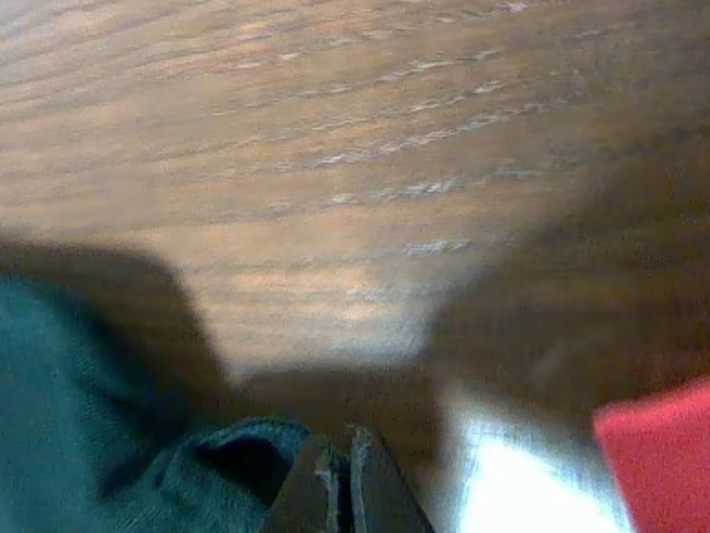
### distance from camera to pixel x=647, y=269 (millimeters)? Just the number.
96

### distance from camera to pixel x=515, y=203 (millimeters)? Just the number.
104

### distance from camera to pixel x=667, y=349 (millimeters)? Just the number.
95

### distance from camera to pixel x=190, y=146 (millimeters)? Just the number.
136

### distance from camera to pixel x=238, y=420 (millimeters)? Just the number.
136

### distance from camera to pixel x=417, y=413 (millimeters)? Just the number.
116

